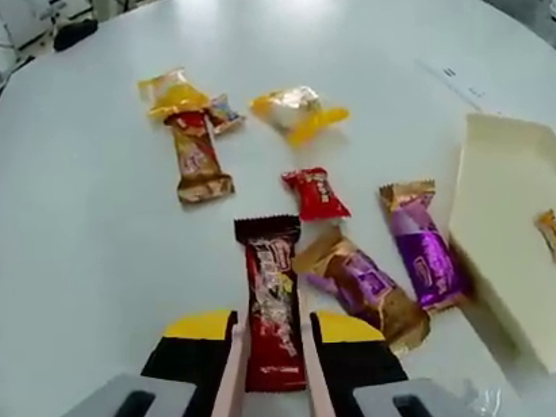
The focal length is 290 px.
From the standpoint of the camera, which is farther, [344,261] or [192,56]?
[192,56]

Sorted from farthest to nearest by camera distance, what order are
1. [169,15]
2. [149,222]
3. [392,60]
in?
[169,15]
[392,60]
[149,222]

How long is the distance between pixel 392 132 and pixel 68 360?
0.286 m

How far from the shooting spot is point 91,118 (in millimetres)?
234

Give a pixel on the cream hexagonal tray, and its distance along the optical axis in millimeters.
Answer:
[514,183], 176 millimeters

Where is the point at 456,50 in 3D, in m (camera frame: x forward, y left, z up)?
(0.294, -0.250, 0.210)

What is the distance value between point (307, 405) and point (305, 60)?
292 mm

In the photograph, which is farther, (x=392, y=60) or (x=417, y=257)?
(x=392, y=60)

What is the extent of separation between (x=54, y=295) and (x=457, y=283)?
250 millimetres

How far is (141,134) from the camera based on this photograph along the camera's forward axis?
0.216 meters

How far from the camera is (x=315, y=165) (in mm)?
194

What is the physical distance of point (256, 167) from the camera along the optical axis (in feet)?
0.640

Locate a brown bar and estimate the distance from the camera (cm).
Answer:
(196,159), 18.4 cm

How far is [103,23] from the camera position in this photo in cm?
39.4

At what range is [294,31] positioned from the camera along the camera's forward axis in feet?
1.001

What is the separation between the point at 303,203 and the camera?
16.5cm

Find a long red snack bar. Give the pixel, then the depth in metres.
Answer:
[272, 298], 0.136 metres

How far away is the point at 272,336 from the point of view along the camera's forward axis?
0.127 m

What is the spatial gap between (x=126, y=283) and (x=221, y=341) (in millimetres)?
105

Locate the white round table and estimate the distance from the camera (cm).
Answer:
(81, 224), 17.3 cm

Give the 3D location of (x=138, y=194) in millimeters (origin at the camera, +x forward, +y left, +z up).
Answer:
(186, 98, 8)
